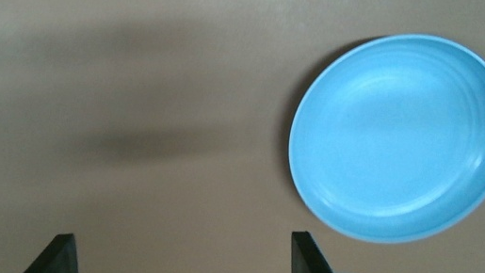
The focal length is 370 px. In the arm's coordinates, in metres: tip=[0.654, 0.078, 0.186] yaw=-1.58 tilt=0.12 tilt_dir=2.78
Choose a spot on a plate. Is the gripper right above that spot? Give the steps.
Plate: at (398, 140)
Spot straight below the gripper: (204, 122)
Error right in the image ~ 0.184 m
Error up in the image ~ -0.018 m
Image right, in the arm's axes = (cos(yaw), sin(yaw)) = (cos(-1.58), sin(-1.58)) = (-0.009, -1.000)
Image up, in the arm's axes = (-sin(yaw), cos(yaw)) = (1.000, -0.009)
Move = error right * image right + error up * image up = 0.184 * (-0.009, -1.000) + (-0.018) * (1.000, -0.009) = (-0.020, -0.184) m
Goal = tip + move = (0.654, 0.078) + (-0.020, -0.184) = (0.634, -0.106) m
Length of the move = sqrt((-0.020)**2 + (-0.184)**2) = 0.185 m
Lined up (within 0.02 m)? 0.185 >= 0.02, so no
